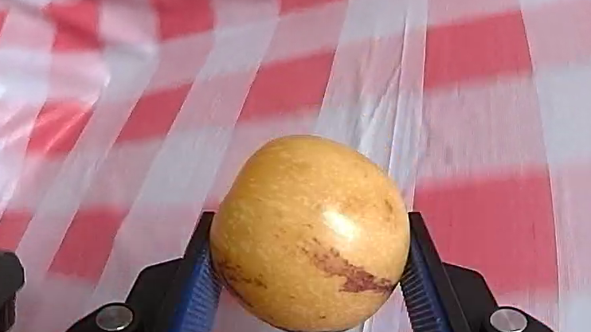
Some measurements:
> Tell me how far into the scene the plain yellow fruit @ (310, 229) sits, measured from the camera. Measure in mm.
94
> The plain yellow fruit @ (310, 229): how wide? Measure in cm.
4.1
